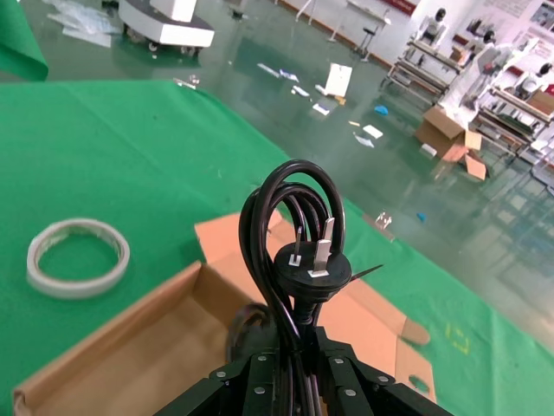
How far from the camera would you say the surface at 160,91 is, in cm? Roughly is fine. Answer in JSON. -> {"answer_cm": 70}
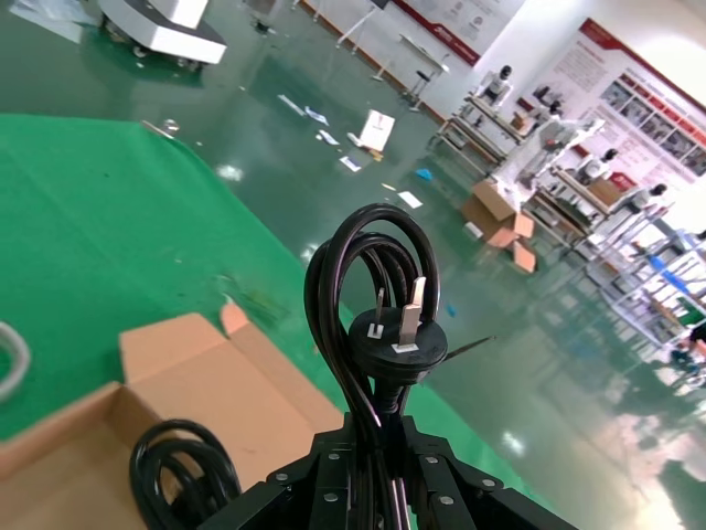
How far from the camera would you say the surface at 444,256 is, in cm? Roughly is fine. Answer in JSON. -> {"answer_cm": 343}
